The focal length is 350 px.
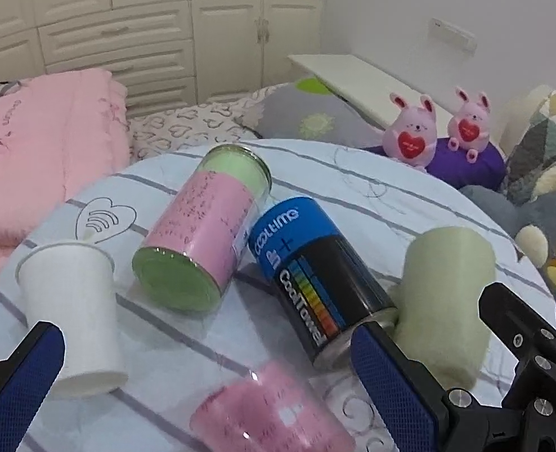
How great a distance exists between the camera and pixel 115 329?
7.33 inches

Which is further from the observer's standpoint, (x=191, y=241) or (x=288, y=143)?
(x=288, y=143)

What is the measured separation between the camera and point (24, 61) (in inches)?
48.82

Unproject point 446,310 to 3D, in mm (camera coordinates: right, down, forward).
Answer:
(106, 50, 192)

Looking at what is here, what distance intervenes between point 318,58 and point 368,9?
383 mm

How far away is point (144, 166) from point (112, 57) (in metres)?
1.505

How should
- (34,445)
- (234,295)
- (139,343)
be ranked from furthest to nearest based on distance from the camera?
(234,295), (139,343), (34,445)

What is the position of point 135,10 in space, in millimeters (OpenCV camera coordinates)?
(-647, -1072, 1364)

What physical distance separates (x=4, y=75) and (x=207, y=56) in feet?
3.611

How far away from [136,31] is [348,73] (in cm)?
104.7

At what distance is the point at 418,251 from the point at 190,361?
17.6 centimetres

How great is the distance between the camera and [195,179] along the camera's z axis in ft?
0.844

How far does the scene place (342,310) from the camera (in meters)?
0.193

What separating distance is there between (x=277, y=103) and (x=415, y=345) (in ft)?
3.750

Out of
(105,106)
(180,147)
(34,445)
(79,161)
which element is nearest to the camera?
(34,445)

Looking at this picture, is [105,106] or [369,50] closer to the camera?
[105,106]

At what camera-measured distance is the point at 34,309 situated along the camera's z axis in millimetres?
165

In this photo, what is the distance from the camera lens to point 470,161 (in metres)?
0.737

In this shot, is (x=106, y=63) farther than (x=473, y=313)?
Yes

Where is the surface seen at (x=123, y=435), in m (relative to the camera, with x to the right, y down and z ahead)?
(-0.087, 0.130, 0.168)

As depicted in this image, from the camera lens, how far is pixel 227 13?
5.160ft

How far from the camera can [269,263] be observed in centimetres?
23.6

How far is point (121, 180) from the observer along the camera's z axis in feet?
1.122
